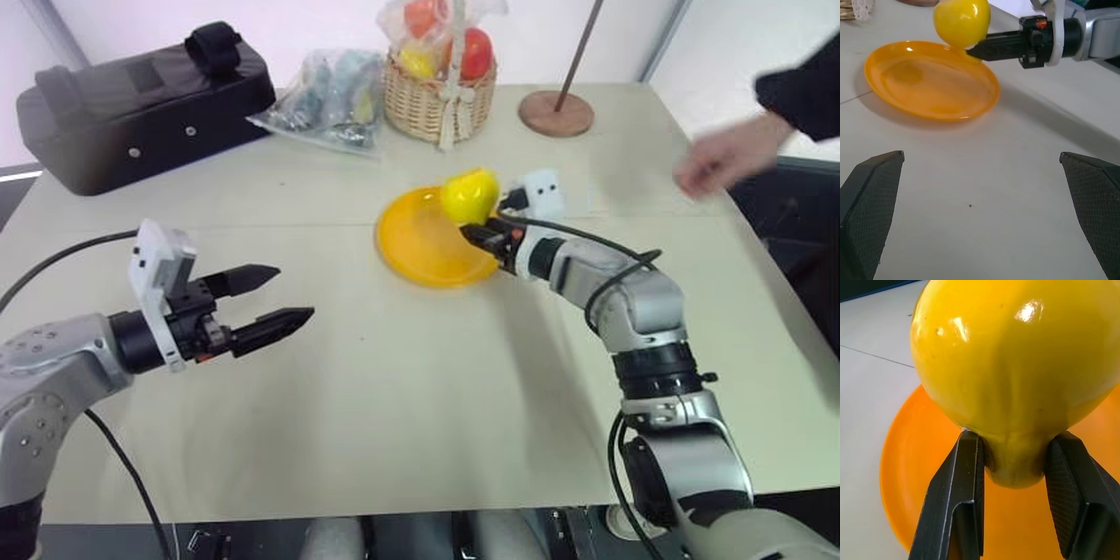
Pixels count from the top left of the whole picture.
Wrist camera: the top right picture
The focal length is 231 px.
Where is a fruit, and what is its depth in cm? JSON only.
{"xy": [962, 20], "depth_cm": 24.6}
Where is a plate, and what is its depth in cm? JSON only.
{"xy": [920, 87], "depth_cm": 33.4}
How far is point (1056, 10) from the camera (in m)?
0.255
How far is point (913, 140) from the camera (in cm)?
26.3
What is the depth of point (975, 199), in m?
0.232
